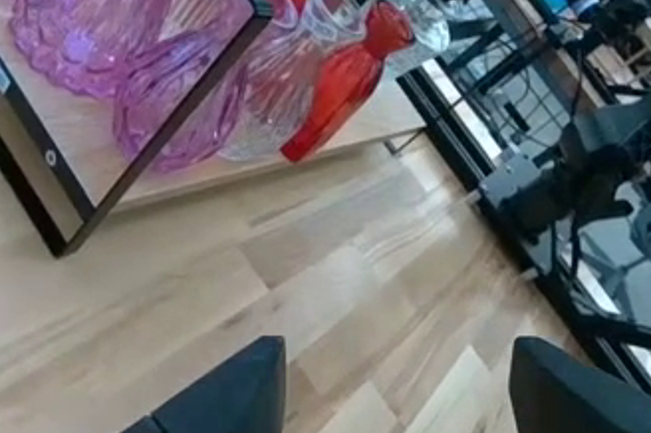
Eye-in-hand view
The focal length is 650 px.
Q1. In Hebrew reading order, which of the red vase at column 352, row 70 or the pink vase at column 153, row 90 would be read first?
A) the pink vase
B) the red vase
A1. B) the red vase

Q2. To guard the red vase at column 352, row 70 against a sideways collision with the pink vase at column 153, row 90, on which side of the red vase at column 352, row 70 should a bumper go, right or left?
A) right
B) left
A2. B) left

